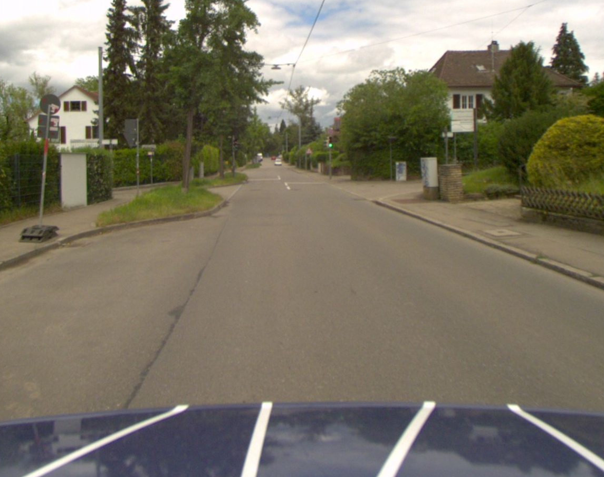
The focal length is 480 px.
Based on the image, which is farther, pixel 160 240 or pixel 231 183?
pixel 231 183

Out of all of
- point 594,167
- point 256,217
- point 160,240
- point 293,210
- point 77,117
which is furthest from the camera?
point 77,117

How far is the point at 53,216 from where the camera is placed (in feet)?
41.8

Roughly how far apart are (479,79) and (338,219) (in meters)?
31.1

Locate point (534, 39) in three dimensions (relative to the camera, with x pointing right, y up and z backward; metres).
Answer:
(14.51, 12.58, -29.82)

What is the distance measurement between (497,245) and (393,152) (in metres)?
21.6

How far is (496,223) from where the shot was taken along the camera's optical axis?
11.5 meters

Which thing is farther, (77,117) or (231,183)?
(77,117)

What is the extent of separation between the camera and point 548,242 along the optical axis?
9078mm

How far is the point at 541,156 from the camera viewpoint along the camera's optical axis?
12332 mm

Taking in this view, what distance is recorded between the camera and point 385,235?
10420mm

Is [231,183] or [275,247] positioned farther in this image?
[231,183]

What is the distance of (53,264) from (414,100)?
2724cm

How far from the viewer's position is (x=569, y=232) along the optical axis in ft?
32.1

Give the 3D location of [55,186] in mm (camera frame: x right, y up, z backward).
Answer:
(-7078, 1470, -13146)

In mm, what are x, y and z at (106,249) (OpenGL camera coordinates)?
(-3958, -201, -9519)

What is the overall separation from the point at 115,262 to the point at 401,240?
5.45 meters

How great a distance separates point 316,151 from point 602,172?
46.5m

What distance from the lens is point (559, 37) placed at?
54.3 m

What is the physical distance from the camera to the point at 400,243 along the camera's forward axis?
953cm

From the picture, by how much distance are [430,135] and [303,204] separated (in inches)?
565

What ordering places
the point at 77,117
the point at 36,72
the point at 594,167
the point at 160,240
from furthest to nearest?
the point at 36,72
the point at 77,117
the point at 594,167
the point at 160,240

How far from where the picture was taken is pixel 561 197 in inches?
395
